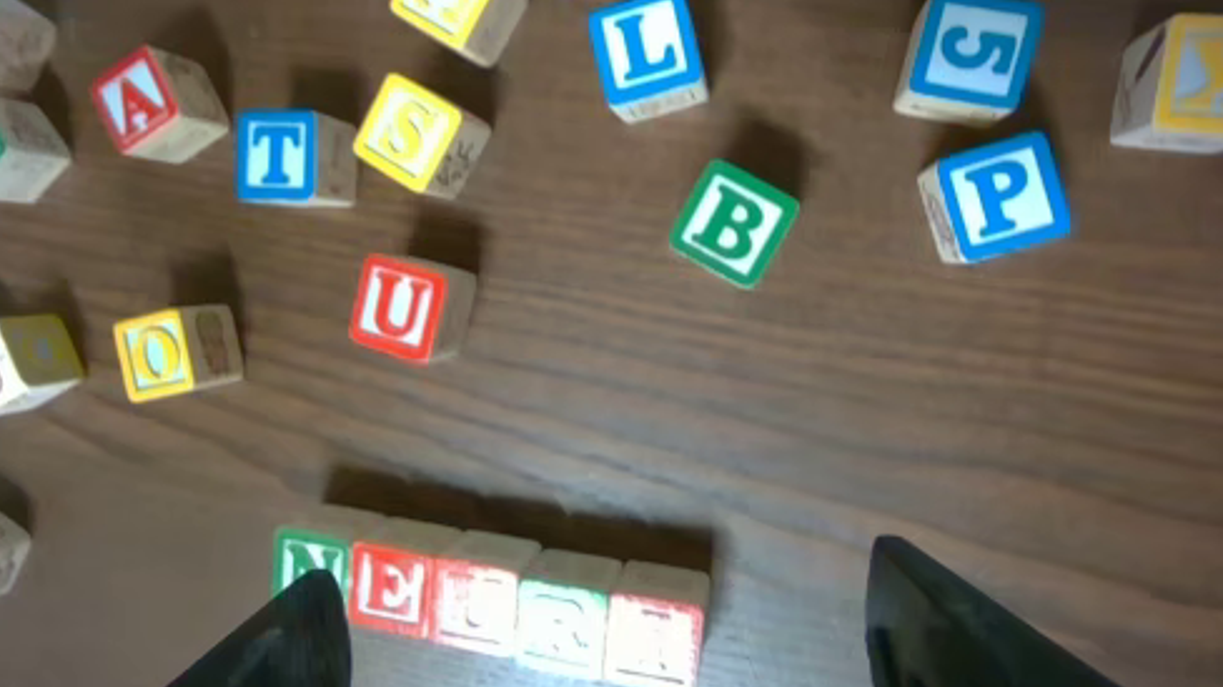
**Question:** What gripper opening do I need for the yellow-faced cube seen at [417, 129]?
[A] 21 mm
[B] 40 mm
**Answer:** B

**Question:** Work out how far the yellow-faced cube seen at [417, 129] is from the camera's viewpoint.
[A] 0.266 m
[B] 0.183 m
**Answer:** A

